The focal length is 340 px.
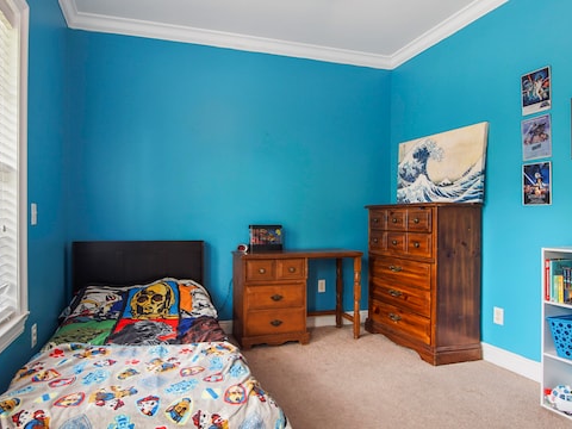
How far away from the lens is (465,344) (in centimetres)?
277

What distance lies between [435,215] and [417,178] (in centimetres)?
82

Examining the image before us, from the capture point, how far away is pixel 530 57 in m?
2.54

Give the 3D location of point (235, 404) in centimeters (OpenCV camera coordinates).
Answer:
(-21, 76, 133)

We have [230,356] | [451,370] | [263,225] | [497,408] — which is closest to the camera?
[230,356]

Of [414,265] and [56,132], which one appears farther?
[414,265]

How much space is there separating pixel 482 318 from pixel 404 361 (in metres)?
0.73

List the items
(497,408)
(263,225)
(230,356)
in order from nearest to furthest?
(230,356) < (497,408) < (263,225)

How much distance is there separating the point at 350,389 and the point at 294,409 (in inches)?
18.1

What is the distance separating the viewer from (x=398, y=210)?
2996mm

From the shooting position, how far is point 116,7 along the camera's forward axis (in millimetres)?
2608

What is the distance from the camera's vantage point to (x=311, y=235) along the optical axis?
3.46m

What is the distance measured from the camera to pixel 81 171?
8.88 ft

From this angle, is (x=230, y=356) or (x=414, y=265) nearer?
(x=230, y=356)

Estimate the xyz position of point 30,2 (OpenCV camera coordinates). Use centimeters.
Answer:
(-141, -117, 171)

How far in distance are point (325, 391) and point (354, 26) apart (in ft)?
9.82

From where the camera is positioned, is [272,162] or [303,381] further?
[272,162]

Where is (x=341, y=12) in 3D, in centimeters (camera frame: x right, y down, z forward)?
(45, -169, 288)

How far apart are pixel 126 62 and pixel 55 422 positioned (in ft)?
9.08

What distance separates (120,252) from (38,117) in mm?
1269

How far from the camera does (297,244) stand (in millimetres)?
3408

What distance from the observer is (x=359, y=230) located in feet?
12.0

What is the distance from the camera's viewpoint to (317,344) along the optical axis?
2955mm
